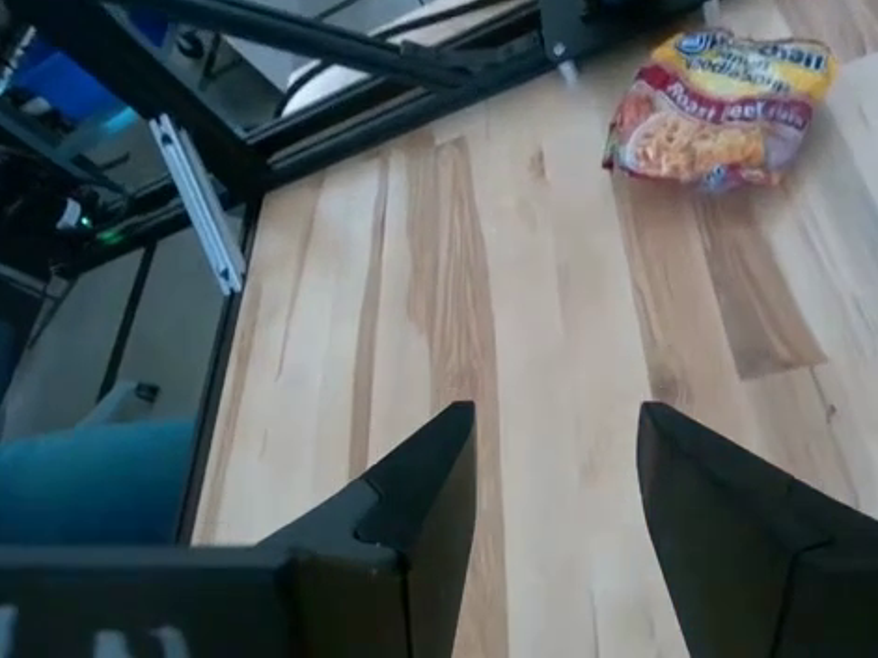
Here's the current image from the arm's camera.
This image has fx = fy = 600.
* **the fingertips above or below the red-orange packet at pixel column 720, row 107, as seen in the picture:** below
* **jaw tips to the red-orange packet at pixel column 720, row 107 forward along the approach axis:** 261 mm
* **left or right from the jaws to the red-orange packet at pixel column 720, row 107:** right
